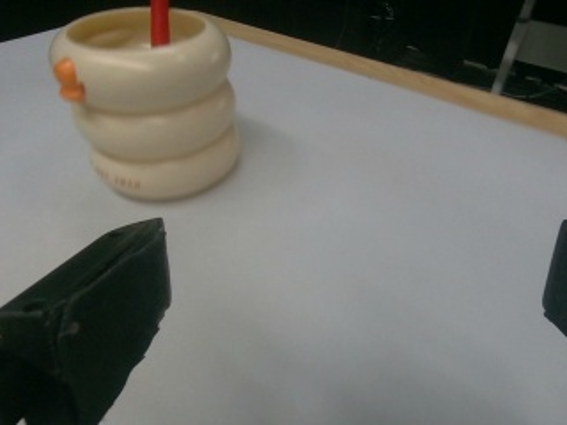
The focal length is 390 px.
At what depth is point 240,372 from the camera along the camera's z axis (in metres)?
0.181

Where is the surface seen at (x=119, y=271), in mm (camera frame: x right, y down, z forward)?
(-28, 10, 70)

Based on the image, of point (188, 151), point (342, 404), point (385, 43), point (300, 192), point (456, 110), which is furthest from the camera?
point (385, 43)

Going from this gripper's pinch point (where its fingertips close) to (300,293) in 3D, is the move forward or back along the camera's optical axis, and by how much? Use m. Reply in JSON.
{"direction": "forward", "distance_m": 0.100}

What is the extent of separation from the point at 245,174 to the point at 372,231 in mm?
105

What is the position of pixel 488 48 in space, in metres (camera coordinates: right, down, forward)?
(0.820, -0.657, 1.468)

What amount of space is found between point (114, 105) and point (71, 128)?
15.4 centimetres

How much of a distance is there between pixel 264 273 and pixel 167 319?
0.056 metres

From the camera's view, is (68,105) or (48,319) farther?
(68,105)

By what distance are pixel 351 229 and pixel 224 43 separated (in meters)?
0.141

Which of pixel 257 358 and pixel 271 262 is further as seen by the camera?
pixel 271 262

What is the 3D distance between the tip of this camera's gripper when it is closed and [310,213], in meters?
0.147

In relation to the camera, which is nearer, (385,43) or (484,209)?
(484,209)

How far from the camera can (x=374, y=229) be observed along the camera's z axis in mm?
246

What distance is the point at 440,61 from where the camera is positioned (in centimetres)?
162.0

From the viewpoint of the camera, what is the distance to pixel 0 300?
214 mm

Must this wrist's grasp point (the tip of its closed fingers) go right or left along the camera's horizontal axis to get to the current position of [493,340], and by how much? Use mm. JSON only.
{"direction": "right", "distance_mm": 87}

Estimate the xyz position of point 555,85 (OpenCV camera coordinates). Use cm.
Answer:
(115.9, -54.1, 153.7)

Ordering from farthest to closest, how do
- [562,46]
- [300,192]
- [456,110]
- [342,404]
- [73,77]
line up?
[562,46], [456,110], [300,192], [73,77], [342,404]

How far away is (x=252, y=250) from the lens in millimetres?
235

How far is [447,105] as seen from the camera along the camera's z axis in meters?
0.371

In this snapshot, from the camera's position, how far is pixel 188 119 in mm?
233

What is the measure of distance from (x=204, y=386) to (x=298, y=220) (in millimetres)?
115

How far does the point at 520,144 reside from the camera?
0.317 metres

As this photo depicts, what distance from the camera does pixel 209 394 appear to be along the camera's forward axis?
0.174 meters

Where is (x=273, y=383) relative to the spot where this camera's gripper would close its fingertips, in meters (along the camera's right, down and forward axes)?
(-0.023, 0.071, 0.065)
